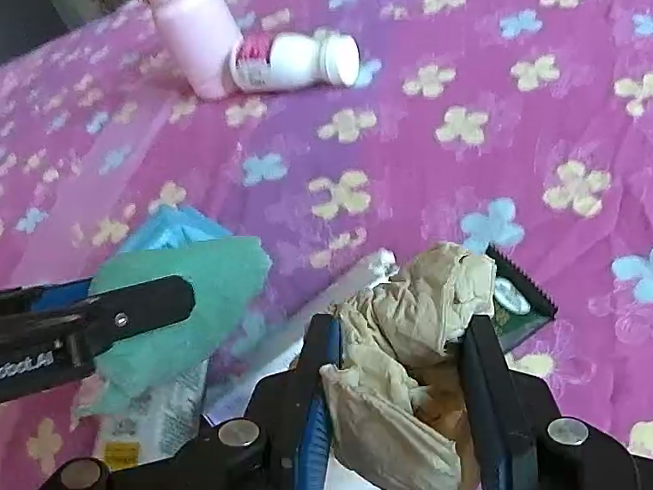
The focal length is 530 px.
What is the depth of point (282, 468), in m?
0.071
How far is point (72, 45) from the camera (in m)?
0.857
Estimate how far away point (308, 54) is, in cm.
42.2
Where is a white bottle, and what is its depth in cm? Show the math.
Location: (263, 63)
Edges: (294, 33), (294, 89)
Size in pixels = 89 − 33 = 56 px
Physical size ≈ 4.8 cm
Distance = focal length × physical size ÷ size in pixels = 530 × 4.8 ÷ 56 = 45.4 cm
